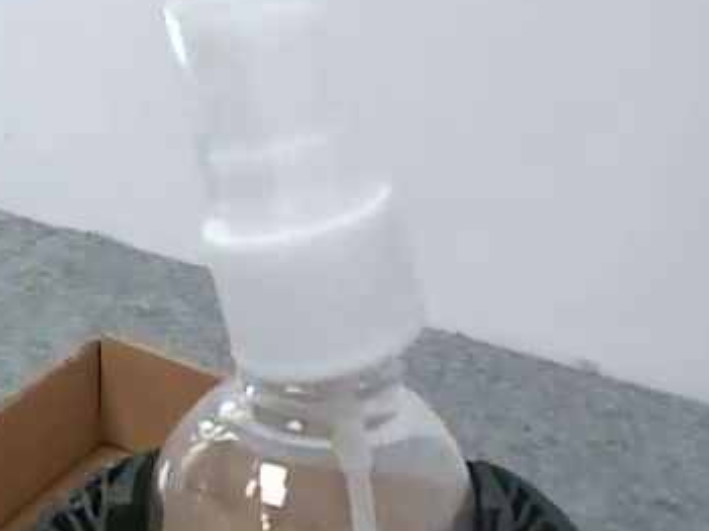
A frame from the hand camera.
Pixel (499, 241) sits 20 in from the camera.
In this image, the depth of pixel (510, 241) is roughly 19 in.
The estimated distance from pixel (186, 301) to pixel (407, 95) is 7 in.
The Euclidean distance from pixel (91, 453) to pixel (499, 241) measures 9 in.
From where the picture was taken, pixel (17, 427) is about 13 in away.
From where the picture was taken, pixel (407, 95) is about 19 in away.
The camera sees pixel (3, 61) at a depth of 22 in.
Between pixel (91, 453) and pixel (186, 301), the nearer to the camera turns out to be pixel (91, 453).
